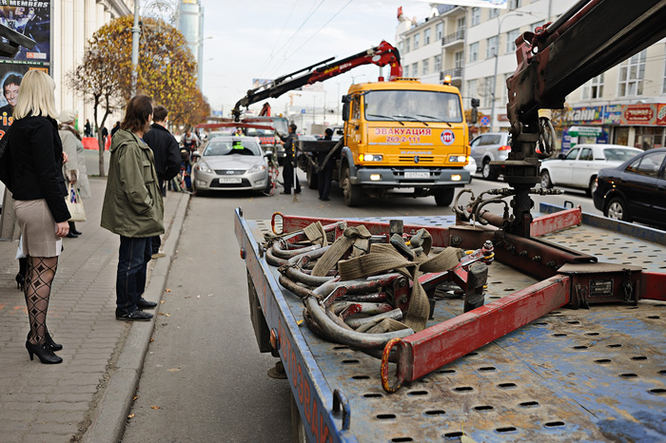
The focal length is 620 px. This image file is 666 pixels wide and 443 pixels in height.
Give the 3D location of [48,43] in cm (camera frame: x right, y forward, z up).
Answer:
(-453, 988, 285)

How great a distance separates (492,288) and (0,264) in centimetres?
651

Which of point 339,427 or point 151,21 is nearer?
point 339,427

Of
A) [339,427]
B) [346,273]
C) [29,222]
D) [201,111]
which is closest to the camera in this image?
[339,427]

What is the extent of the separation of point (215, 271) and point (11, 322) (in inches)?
131

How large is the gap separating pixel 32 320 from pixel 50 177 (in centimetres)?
104

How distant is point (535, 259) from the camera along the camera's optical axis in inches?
133

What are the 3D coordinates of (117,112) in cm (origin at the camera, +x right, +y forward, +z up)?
(-2128, 6109, 1076)

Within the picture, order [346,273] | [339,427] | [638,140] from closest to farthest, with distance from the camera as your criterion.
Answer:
[339,427] < [346,273] < [638,140]

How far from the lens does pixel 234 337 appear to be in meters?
5.57

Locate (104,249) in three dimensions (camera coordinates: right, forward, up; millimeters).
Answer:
(-3274, 8852, -402)

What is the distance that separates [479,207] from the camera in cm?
413

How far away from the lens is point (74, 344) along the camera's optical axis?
15.8ft

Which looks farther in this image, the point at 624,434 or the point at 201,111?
the point at 201,111

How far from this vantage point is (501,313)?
230 cm

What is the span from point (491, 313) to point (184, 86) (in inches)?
1016

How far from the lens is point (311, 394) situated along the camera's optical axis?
1877 millimetres

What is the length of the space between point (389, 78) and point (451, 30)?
4764 centimetres

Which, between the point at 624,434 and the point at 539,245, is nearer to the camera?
the point at 624,434

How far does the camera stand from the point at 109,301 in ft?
20.3

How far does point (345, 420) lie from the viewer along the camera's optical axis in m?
1.60

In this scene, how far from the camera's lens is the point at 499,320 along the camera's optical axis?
2299mm

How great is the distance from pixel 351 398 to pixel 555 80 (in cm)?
233
